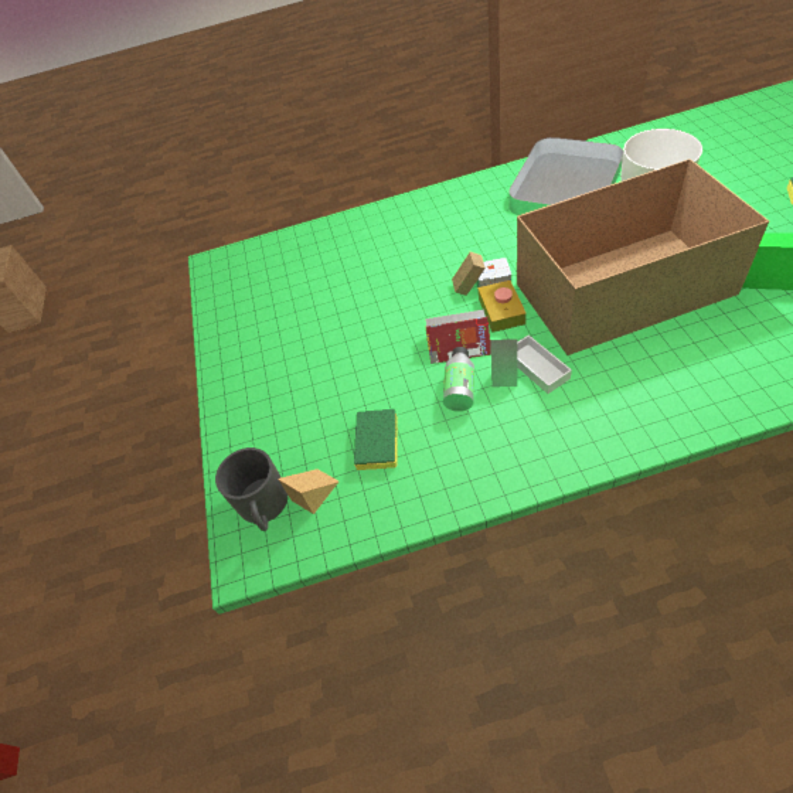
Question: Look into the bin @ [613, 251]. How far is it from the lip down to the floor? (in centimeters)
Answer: 16.1 cm.

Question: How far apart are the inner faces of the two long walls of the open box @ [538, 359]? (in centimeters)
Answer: 4.8 cm.

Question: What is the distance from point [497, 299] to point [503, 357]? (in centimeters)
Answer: 16.3 cm.

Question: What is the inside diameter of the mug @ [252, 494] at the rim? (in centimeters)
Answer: 8.1 cm.

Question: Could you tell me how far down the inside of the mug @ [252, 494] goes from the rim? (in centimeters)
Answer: 8.8 cm.

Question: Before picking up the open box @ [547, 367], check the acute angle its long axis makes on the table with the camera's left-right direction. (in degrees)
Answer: 56°.

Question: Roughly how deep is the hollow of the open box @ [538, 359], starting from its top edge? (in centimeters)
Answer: 2.2 cm.

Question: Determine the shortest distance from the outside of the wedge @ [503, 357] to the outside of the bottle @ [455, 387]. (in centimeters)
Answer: 3.0 cm.

